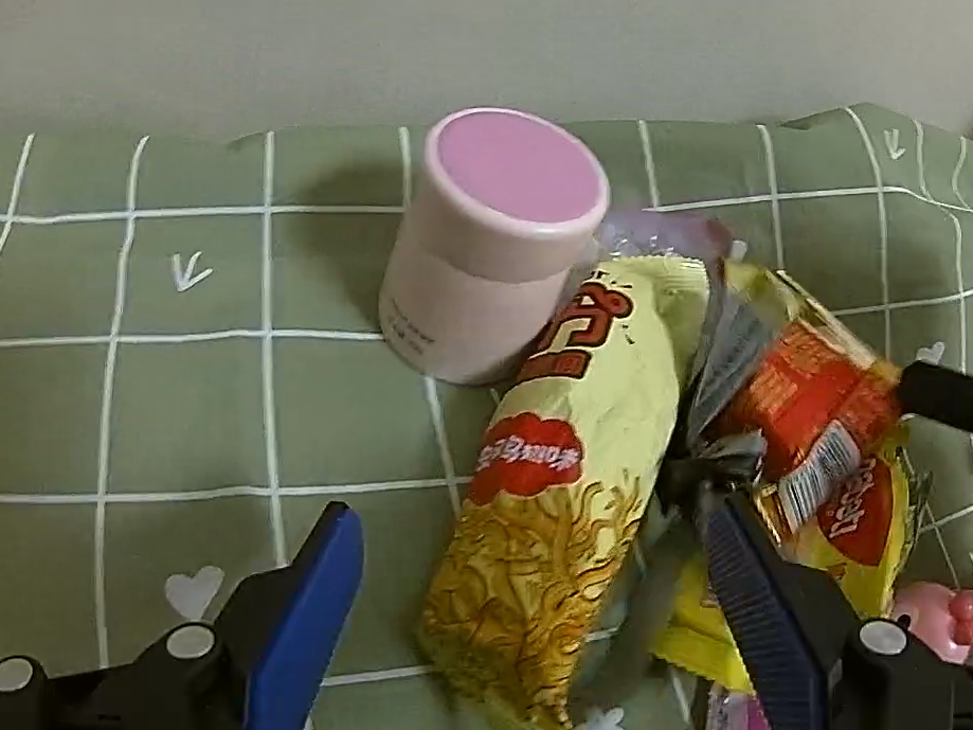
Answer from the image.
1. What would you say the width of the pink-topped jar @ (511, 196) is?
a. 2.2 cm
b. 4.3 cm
b. 4.3 cm
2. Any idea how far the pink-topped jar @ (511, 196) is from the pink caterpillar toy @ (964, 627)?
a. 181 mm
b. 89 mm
a. 181 mm
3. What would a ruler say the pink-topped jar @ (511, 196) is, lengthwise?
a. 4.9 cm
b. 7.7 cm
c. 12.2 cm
b. 7.7 cm
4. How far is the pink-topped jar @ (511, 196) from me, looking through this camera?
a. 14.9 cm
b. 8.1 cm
a. 14.9 cm
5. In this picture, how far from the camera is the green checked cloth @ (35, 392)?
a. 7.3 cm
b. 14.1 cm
b. 14.1 cm
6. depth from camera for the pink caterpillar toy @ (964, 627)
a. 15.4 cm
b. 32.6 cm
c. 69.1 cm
a. 15.4 cm
